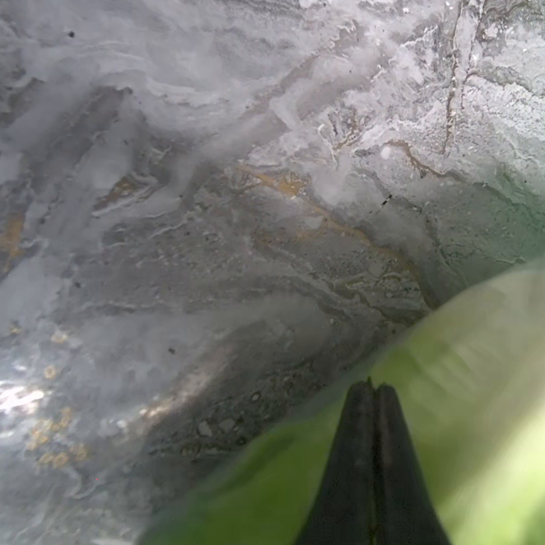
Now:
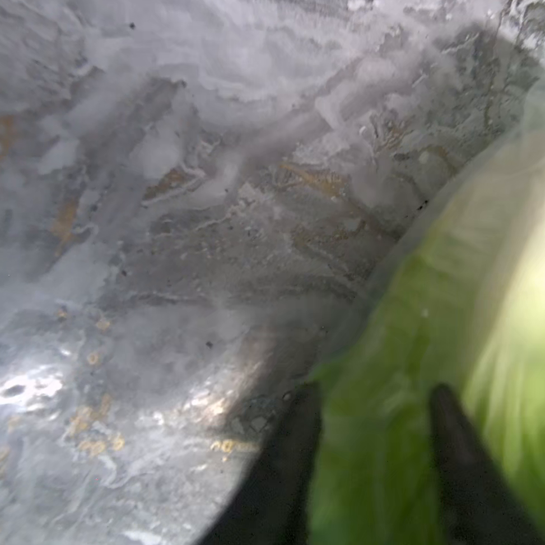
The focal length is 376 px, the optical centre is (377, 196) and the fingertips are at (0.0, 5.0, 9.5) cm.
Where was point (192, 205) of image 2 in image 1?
[146, 213]
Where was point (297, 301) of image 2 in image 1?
[260, 302]
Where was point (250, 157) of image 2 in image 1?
[203, 162]
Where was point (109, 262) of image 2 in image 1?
[61, 275]
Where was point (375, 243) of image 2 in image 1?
[339, 240]
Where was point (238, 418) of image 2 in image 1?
[206, 421]
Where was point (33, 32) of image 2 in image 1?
out of view
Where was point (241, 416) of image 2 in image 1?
[209, 419]
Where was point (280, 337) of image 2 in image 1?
[245, 339]
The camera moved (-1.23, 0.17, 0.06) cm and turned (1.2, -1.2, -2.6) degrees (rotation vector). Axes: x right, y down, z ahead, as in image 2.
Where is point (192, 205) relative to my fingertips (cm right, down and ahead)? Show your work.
In image 1: (146, 213)
Lens distortion: small
With the camera's turn undone = (146, 213) rotated by (-1.2, 1.2, 2.6) degrees = (156, 210)
Disparity in x = 156 - 192 = -36 px
Pixels from centre = 156 - 377 = -221 px
Depth = (focal length × move right - pixels from centre × move ahead) / disparity = (376 × (-1.23) - (-221) × 0.06) / (-36) = (-462.48 - (-13.26)) / (-36) = -449.22 / (-36) = 12.5 cm
Right of the camera = (x - centre x) × depth / focal length = (192 - 377) × 12.5 / 376 = -6.2 cm
Down from the camera = (y - centre y) × depth / focal length = (205 - 196) × 12.5 / 376 = 0.3 cm
From the fingertips = (right, down, depth) - fingertips = (-6.2, 0.3, 12.5) - (0.0, 5.0, 9.5) = (-6.2, -4.7, 3.0) cm
Between the fingers? no
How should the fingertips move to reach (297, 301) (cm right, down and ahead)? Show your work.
In image 1: (260, 302)
Lens distortion: small
With the camera's turn undone = (260, 302) rotated by (-1.2, 1.2, 2.6) degrees = (263, 305)
Disparity in x = 263 - 297 = -34 px
Pixels from centre = 263 - 377 = -114 px
Depth = (focal length × move right - pixels from centre × move ahead) / disparity = (376 × (-1.23) - (-114) × 0.06) / (-34) = (-462.48 - (-6.84)) / (-34) = -455.64 / (-34) = 13.4 cm
Right of the camera ≈ -2.9 cm
Down from the camera ≈ 3.5 cm
From the fingertips = (right, down, depth) - fingertips = (-2.9, 3.5, 13.4) - (0.0, 5.0, 9.5) = (-2.9, -1.5, 3.9) cm
Between the fingers? no
